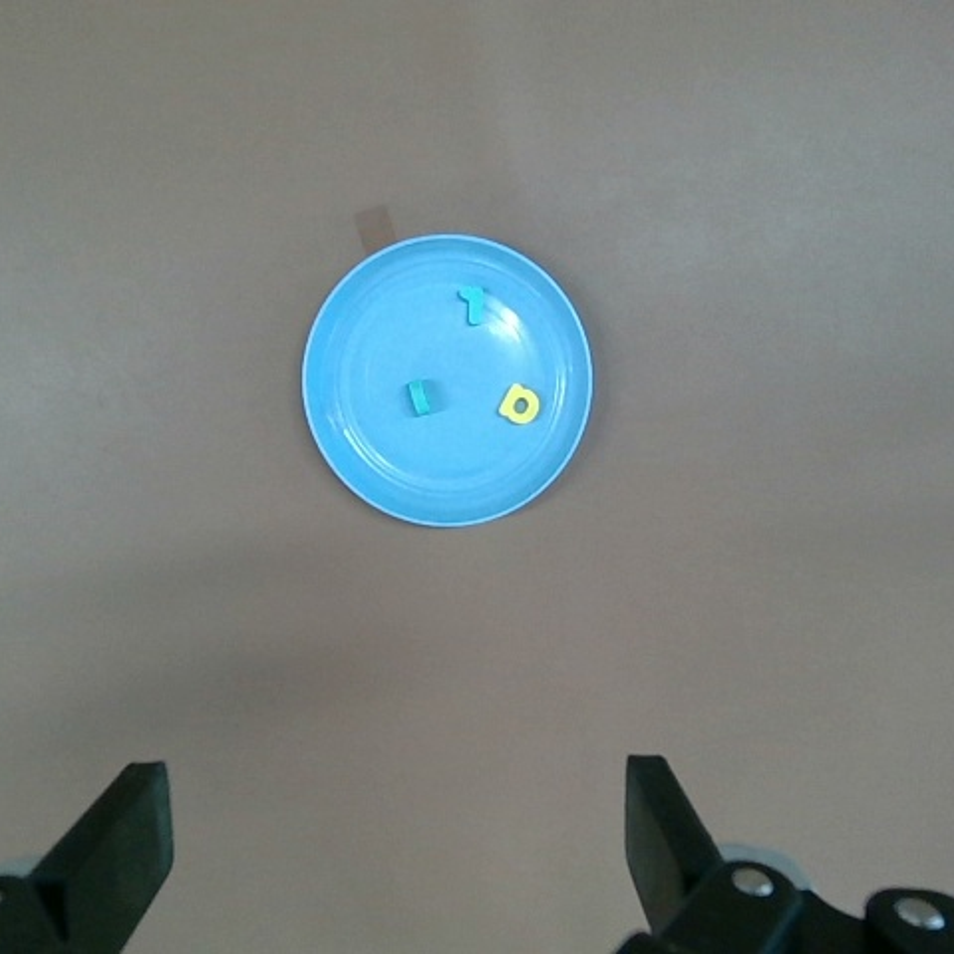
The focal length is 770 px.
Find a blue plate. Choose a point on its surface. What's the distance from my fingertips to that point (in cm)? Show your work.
Where the fingertips would meet: at (403, 776), depth ≈ 16.4 cm
Blue plate: at (448, 356), depth ≈ 54.2 cm
Forward = object depth − fingertip depth = 54.2 − 16.4 = 37.8 cm
Right of the fingertips ≈ 0.8 cm
Down from the fingertips ≈ -15.3 cm
Total distance = √(forward² + right² + down²) = √(37.8² + 0.8² + (-15.3)²) = 40.8 cm
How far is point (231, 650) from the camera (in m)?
0.581
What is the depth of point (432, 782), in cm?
59.4
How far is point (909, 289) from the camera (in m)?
0.535
